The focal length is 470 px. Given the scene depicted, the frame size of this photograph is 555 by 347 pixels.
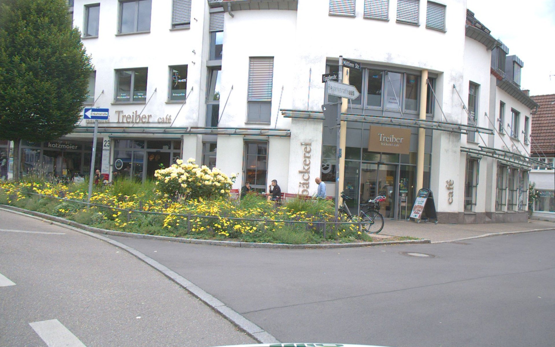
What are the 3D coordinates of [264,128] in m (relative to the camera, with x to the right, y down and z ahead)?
(-0.67, -1.58, 18.23)

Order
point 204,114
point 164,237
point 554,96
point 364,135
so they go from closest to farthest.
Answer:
point 164,237 < point 364,135 < point 204,114 < point 554,96

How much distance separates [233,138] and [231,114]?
993 mm

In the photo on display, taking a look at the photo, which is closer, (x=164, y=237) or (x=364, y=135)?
(x=164, y=237)

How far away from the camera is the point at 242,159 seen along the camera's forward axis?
65.1ft

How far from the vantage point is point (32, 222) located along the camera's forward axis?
37.7ft

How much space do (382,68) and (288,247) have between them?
12.4 meters

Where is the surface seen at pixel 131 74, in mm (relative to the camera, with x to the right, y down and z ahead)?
(-8013, -4895, 24905)

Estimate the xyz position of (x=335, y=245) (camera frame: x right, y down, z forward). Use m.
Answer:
(1.16, 1.54, 10.16)

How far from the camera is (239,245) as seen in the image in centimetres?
929

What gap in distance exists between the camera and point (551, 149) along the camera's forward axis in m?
35.0

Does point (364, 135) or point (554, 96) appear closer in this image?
point (364, 135)

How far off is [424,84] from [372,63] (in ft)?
8.15

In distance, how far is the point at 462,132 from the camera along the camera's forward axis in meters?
20.9

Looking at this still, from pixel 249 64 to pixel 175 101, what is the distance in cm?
388

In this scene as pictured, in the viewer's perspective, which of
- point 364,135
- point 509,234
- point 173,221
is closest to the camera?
point 173,221

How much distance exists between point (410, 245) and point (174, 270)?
259 inches

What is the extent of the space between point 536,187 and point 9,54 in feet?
116

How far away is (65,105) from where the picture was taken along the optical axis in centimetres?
1799

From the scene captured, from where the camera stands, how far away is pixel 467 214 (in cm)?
2171

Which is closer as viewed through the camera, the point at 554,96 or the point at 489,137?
the point at 489,137

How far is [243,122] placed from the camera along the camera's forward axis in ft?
65.1

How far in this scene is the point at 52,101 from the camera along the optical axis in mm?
17440
